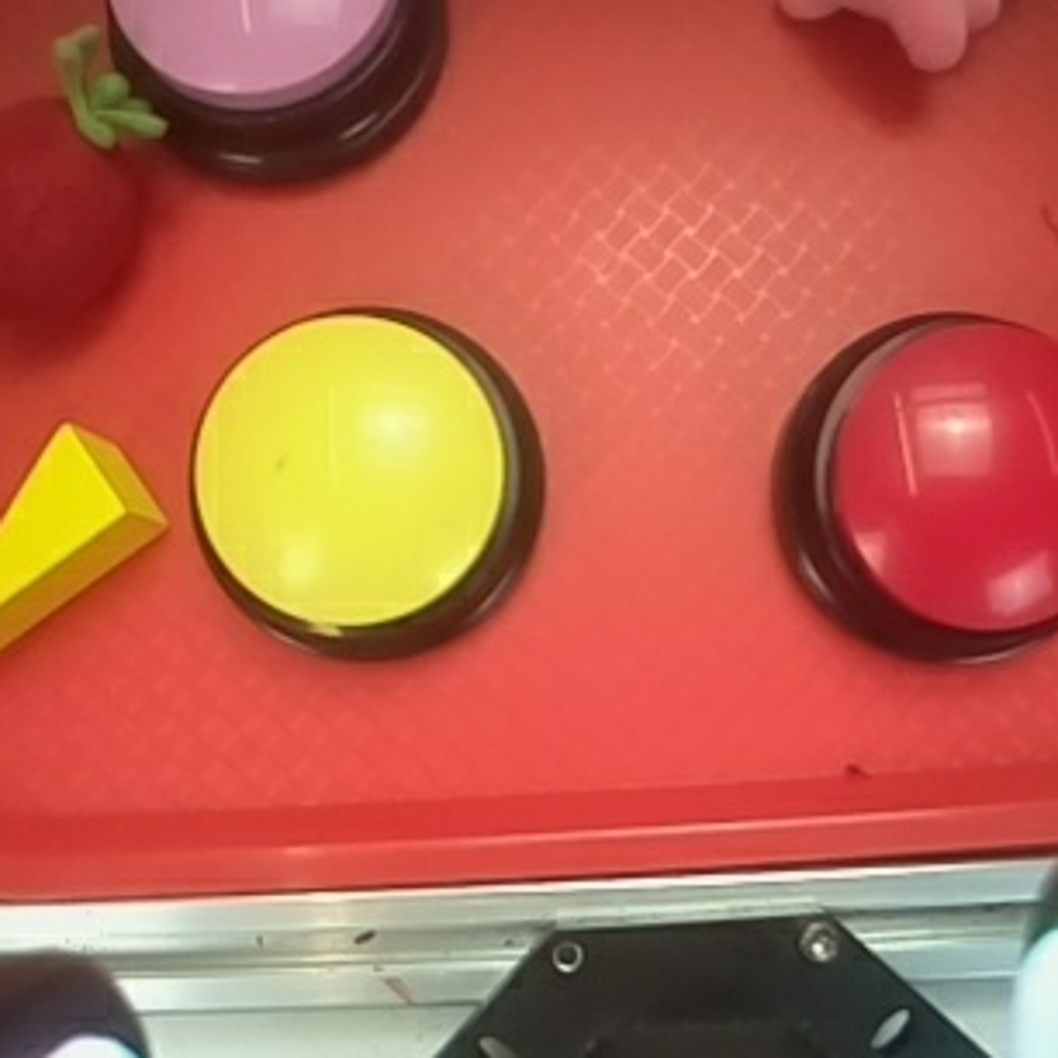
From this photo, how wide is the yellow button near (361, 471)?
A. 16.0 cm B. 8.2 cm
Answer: B
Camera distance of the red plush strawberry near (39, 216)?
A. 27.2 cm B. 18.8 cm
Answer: A
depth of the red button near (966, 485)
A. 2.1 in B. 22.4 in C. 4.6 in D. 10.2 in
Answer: D
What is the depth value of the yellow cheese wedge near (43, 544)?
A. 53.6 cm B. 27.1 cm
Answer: B
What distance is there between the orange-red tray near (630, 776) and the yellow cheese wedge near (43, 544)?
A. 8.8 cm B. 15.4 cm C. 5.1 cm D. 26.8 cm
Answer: B
